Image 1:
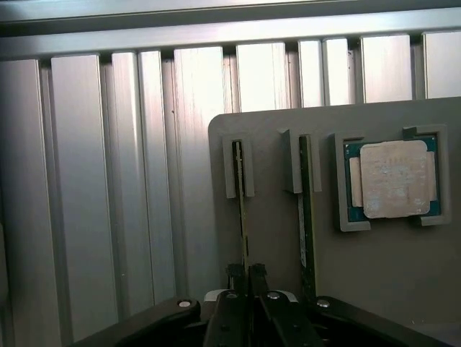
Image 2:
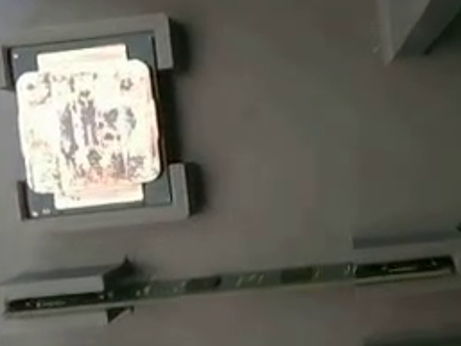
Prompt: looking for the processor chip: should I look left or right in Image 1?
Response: right

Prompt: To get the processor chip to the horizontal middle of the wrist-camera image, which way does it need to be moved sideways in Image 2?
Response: right

